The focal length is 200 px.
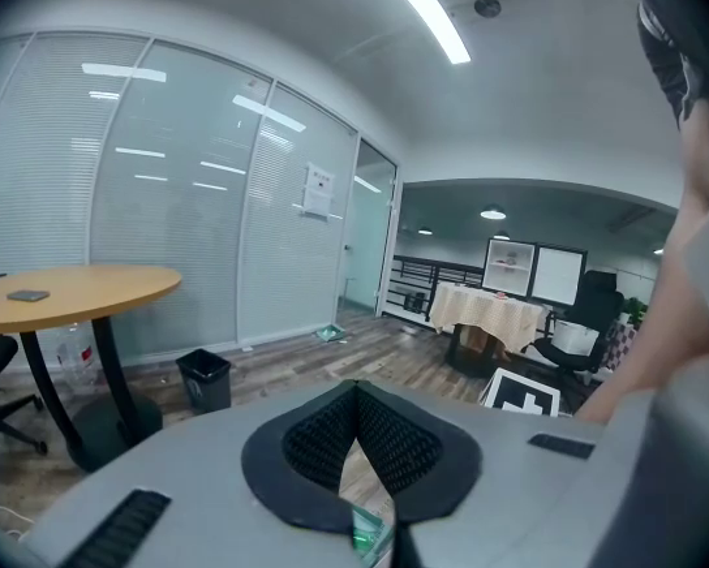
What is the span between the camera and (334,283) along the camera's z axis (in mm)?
2202

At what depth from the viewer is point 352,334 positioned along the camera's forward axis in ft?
7.182

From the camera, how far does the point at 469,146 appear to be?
6.902 ft

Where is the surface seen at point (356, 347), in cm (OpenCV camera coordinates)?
(2.0, 62.9, 189.8)

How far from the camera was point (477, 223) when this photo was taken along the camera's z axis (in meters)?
4.170

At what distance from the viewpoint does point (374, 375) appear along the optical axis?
1447mm

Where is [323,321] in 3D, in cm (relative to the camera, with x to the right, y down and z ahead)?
(-34.8, 42.3, 219.4)

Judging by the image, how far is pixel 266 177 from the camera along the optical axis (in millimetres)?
1398

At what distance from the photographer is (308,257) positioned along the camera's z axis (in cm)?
187.5

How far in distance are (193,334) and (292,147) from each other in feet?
5.685

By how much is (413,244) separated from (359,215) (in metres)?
3.294

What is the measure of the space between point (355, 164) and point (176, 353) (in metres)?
2.475

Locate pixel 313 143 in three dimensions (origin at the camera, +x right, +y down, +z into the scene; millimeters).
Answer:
(-386, -1332, 1619)

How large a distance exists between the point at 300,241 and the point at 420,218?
4.064 m

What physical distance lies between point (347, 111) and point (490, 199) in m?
3.471

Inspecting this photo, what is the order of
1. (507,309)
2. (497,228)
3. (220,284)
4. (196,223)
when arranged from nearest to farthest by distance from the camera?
(196,223)
(507,309)
(220,284)
(497,228)

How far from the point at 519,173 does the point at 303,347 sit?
10.143ft

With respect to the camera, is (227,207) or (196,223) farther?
(227,207)

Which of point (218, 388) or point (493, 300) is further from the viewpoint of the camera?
point (493, 300)

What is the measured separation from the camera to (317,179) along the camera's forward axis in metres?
1.749

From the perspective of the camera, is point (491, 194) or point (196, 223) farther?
point (491, 194)

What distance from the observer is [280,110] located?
4.257 feet

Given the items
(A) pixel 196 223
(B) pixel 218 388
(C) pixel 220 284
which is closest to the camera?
(B) pixel 218 388
